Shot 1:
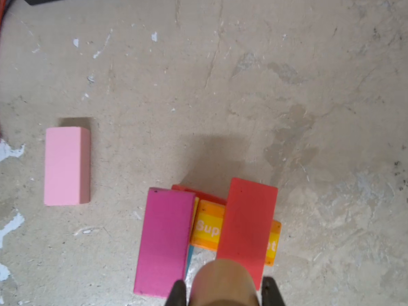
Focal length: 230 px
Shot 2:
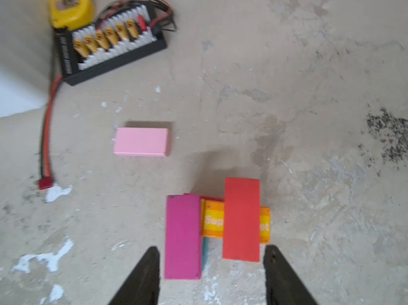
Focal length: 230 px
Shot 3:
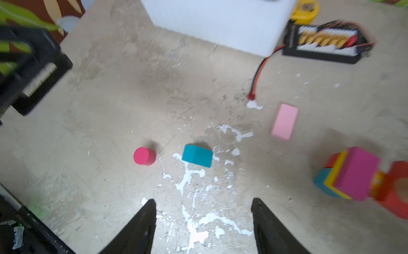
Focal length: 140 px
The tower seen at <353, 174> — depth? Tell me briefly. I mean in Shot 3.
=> Its depth is about 18.5 cm.
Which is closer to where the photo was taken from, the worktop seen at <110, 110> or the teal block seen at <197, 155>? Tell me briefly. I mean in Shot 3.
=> The nearer one is the teal block.
